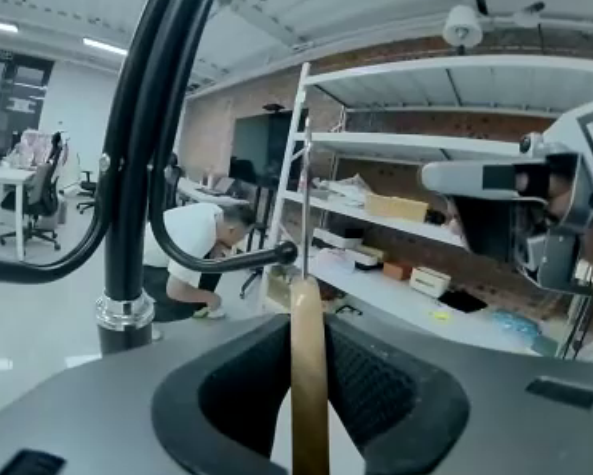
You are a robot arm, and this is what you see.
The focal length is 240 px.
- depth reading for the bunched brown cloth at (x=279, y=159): no bunched brown cloth visible
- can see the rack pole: yes
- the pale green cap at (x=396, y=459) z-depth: not visible
